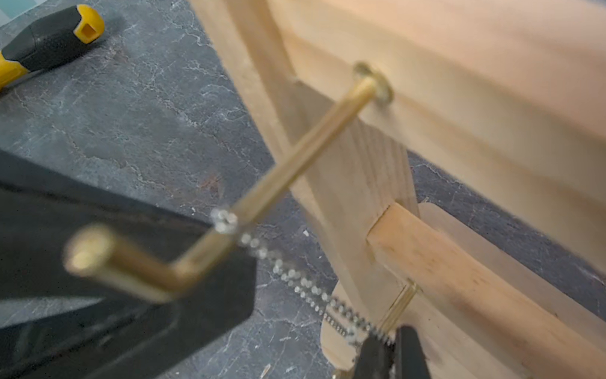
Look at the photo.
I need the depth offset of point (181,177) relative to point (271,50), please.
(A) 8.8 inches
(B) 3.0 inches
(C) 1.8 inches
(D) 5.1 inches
A

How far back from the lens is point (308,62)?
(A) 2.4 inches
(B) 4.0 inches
A

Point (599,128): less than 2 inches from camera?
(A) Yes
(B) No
A

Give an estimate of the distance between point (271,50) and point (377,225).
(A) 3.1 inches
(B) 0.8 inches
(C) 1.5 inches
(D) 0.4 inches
A

